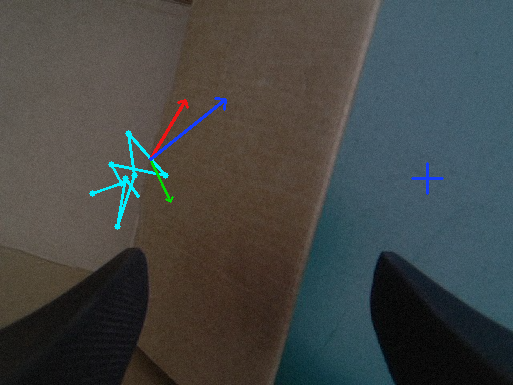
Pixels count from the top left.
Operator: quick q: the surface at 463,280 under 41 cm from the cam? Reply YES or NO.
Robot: YES
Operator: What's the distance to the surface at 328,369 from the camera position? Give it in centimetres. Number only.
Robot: 24.1
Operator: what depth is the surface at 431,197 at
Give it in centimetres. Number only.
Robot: 23.5
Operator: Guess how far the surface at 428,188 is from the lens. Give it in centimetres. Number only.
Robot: 23.5
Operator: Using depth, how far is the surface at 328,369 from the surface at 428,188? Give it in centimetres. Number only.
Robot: 12.3
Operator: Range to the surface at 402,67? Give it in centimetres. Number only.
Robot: 23.5
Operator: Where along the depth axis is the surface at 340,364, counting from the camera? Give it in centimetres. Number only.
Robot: 24.0
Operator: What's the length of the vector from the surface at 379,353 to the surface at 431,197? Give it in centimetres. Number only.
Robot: 9.8
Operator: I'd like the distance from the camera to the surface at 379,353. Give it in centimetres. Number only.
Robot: 23.8
